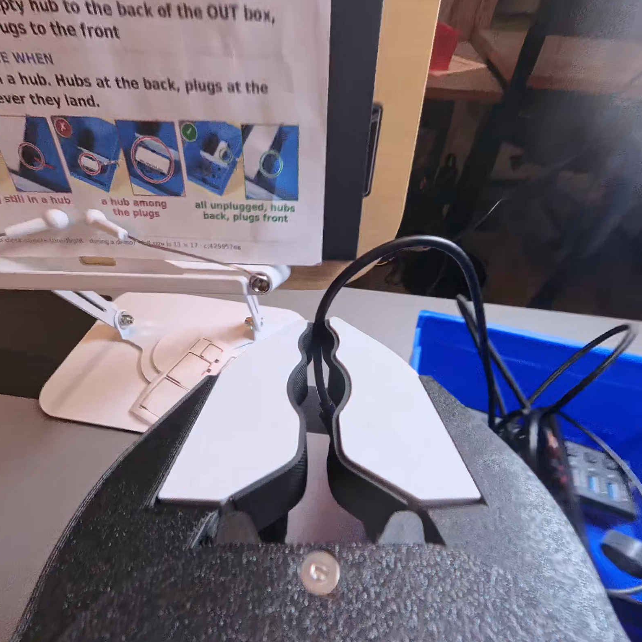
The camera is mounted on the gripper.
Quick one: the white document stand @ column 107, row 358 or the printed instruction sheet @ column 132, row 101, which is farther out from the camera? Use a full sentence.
Of the printed instruction sheet @ column 132, row 101 and the white document stand @ column 107, row 358, the camera is farther from the white document stand.
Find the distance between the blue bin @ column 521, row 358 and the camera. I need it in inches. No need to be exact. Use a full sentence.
From where the picture was taken, the blue bin @ column 521, row 358 is about 10 in away.
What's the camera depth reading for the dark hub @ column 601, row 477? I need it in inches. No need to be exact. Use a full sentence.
The camera sees the dark hub @ column 601, row 477 at a depth of 10 in.
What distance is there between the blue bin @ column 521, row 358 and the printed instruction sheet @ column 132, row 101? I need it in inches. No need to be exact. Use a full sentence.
The actual distance between the blue bin @ column 521, row 358 and the printed instruction sheet @ column 132, row 101 is close to 11 in.
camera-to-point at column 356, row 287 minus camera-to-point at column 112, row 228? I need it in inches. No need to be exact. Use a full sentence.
From the viewpoint, the point at column 356, row 287 is farther than the point at column 112, row 228 by approximately 54 in.
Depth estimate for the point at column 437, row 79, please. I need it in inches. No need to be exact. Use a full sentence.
The point at column 437, row 79 sits 48 in from the camera.
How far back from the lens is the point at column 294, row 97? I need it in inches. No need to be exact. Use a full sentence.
The camera sees the point at column 294, row 97 at a depth of 6 in.
